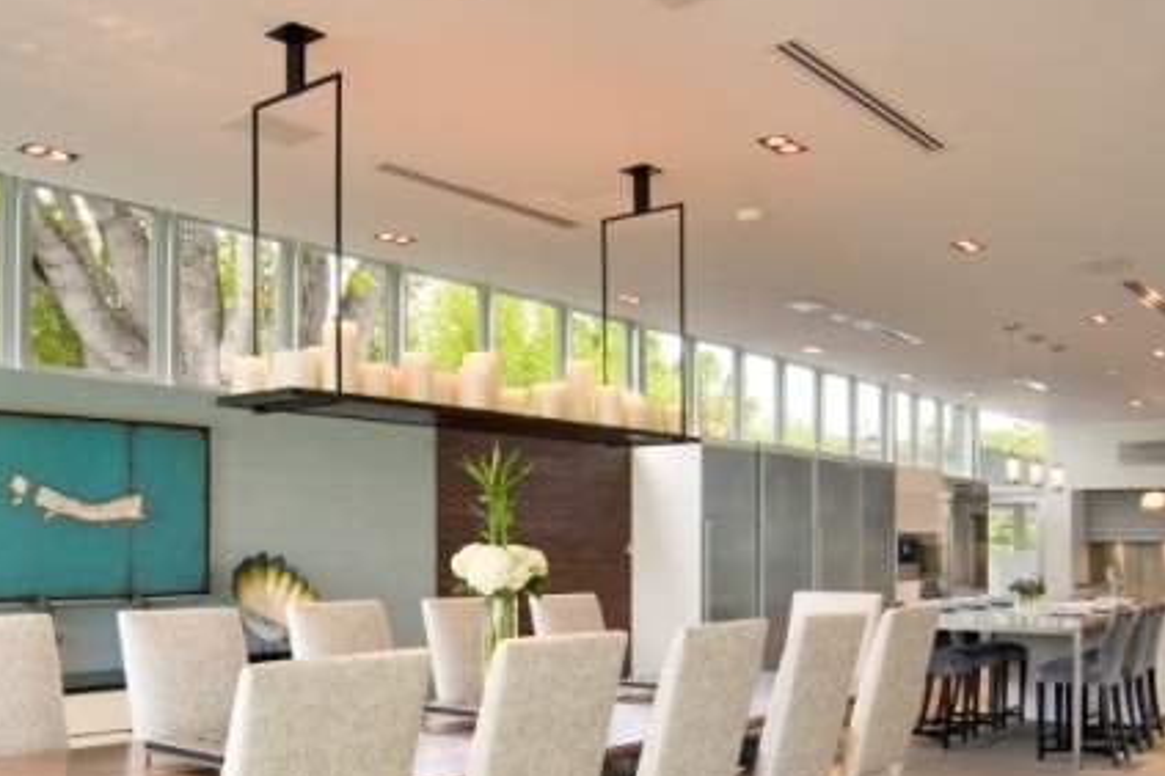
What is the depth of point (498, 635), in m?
3.88
